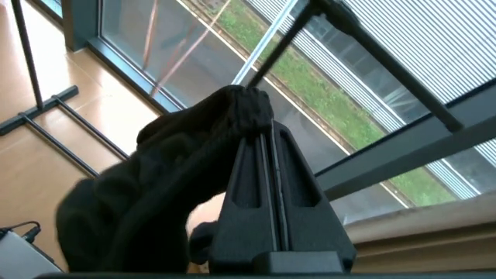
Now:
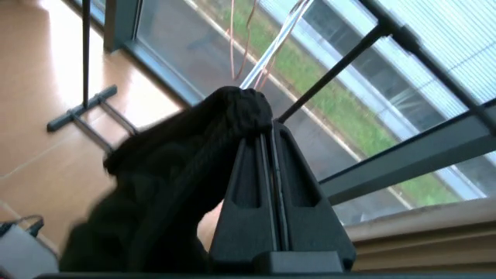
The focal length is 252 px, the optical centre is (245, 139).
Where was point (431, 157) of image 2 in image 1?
[422, 151]
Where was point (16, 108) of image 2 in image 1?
out of view
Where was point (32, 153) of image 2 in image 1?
out of view
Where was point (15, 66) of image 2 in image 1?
out of view
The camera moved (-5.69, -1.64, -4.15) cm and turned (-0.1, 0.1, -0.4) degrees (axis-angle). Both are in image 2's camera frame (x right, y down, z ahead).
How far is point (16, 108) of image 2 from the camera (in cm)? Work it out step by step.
In image 1: out of view, so can't triangulate
Depth by eye ~ 114.1 cm
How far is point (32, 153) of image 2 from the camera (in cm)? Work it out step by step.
In image 1: out of view, so can't triangulate
Depth by eye ~ 109.1 cm
